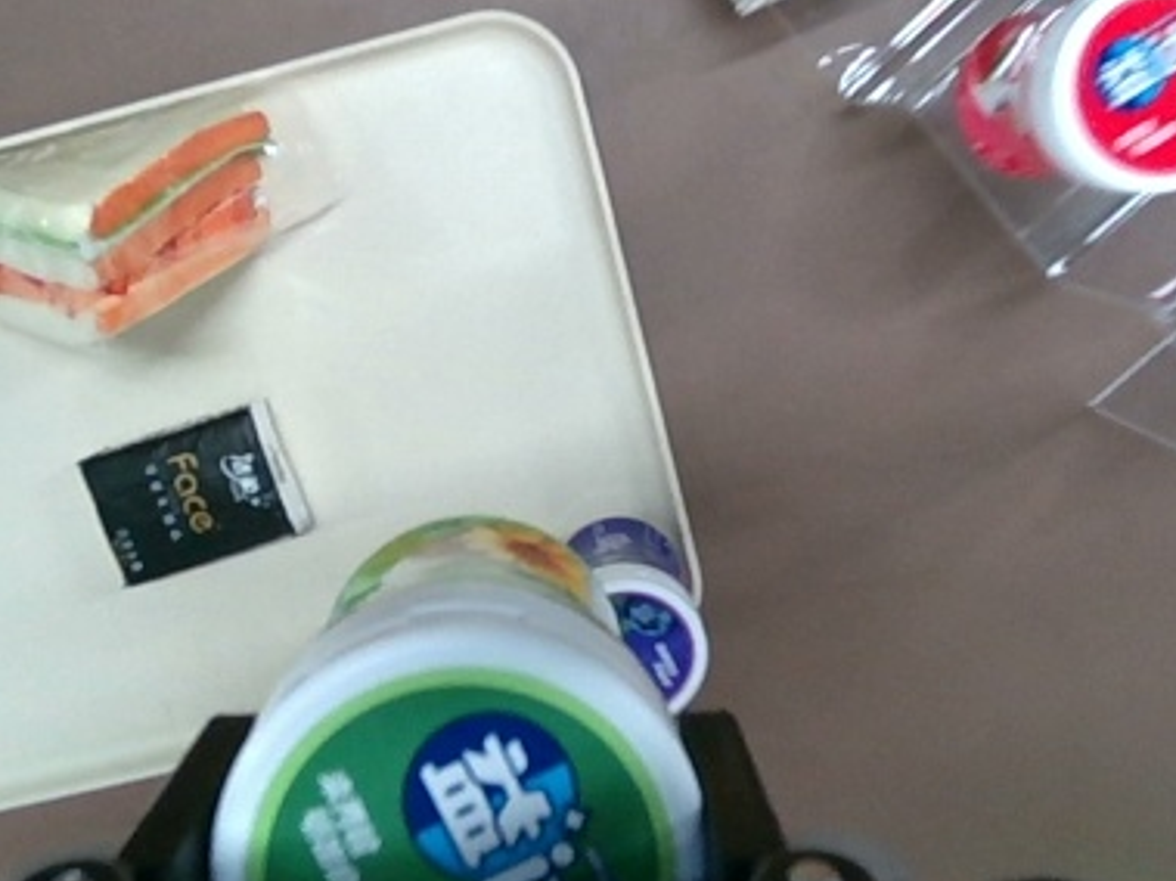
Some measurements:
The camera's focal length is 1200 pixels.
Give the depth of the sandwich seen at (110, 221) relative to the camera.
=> Estimated at 38.3 centimeters.
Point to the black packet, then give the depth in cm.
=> (193, 491), 46.1 centimeters
